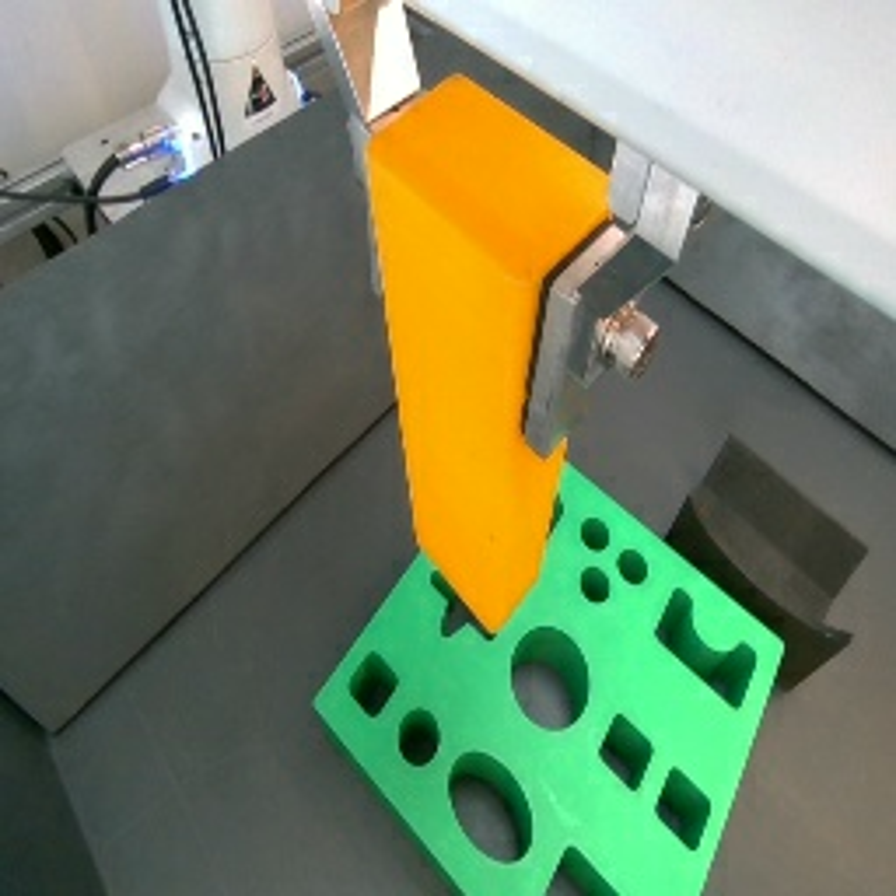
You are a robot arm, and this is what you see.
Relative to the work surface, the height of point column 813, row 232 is 0.368 m.
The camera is 0.409 m above the work surface.
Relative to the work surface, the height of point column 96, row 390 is 0.113 m.
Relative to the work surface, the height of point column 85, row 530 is 0.067 m.
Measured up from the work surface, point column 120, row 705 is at 0.000 m.
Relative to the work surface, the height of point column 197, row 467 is 0.053 m.
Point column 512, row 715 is 0.049 m above the work surface.
